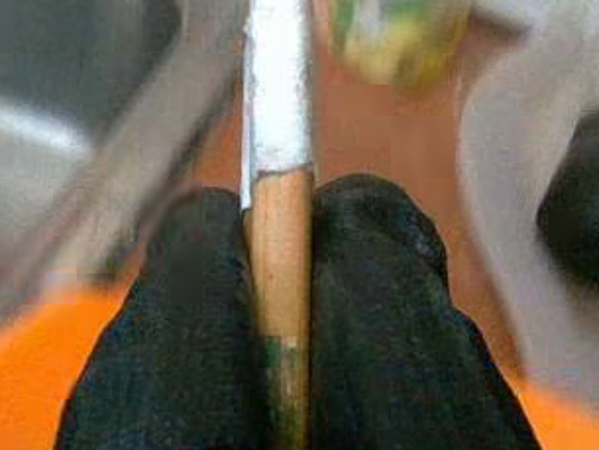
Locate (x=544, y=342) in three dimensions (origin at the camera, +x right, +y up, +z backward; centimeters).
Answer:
(7.3, -3.5, -25.3)

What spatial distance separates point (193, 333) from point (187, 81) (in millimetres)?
283

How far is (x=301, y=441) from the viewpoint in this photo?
7.7cm

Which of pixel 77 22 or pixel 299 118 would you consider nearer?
pixel 299 118

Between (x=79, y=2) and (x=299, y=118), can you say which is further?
(x=79, y=2)

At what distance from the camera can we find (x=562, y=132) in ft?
1.110

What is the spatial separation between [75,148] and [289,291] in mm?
410

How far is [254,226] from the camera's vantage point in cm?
8.5

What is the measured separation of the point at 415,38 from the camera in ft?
1.177

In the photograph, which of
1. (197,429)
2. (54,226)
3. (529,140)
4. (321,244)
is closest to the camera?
(197,429)

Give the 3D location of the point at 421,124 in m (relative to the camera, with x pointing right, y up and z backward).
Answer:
(0.054, 0.045, -0.359)

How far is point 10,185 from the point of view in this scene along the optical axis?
444 mm

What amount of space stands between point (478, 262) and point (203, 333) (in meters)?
0.245

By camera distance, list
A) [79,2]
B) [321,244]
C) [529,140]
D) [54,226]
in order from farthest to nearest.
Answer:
[79,2] → [529,140] → [54,226] → [321,244]

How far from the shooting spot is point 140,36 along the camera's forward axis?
16.08 inches

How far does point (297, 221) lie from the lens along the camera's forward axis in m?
0.084

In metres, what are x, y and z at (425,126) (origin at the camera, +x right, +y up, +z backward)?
(0.056, 0.044, -0.360)

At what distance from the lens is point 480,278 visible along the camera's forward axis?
296 mm

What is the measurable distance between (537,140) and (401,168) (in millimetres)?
55

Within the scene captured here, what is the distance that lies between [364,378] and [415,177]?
10.66 inches

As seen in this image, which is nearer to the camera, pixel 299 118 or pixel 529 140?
pixel 299 118

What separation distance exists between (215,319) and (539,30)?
0.383 metres

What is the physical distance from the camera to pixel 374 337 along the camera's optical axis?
0.070 m
